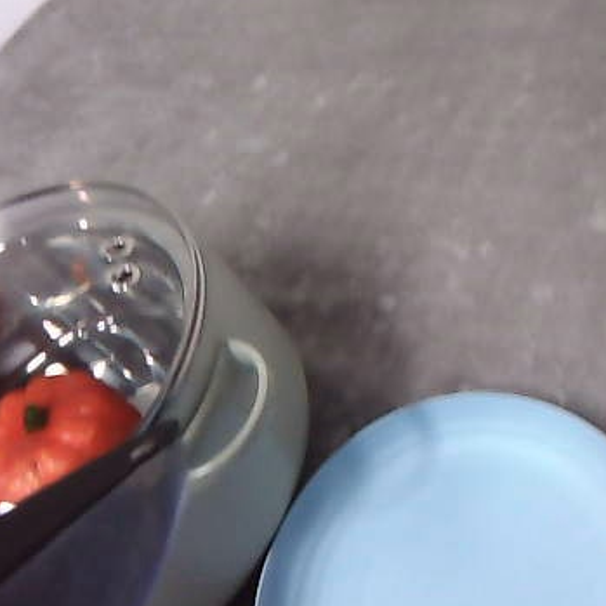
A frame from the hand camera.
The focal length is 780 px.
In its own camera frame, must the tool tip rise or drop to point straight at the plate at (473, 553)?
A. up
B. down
B
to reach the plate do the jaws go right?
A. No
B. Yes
B
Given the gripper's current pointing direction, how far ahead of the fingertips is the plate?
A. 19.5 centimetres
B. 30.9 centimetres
A
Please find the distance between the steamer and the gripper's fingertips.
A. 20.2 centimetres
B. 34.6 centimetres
A
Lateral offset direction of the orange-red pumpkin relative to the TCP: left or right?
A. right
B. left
B
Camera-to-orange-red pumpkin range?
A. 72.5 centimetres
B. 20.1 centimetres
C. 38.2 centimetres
C
